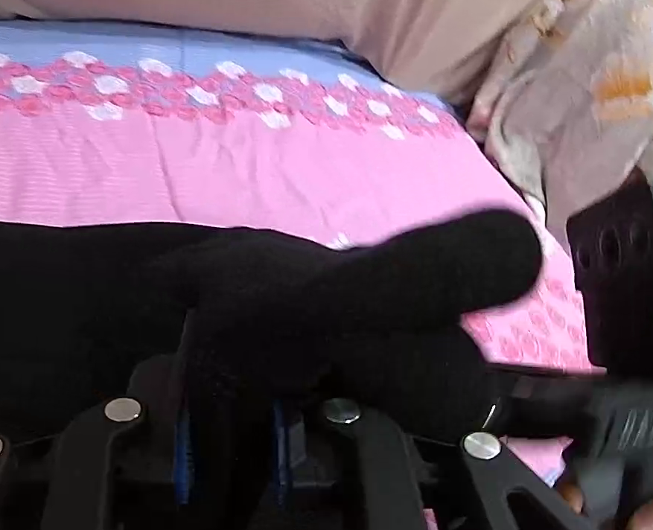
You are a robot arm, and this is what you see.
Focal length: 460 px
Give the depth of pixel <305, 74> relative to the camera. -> 60.0 centimetres
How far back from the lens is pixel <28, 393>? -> 18.2 centimetres
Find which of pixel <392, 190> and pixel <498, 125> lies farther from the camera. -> pixel <498, 125>
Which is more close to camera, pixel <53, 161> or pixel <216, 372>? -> pixel <216, 372>
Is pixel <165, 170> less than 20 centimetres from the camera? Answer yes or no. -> no
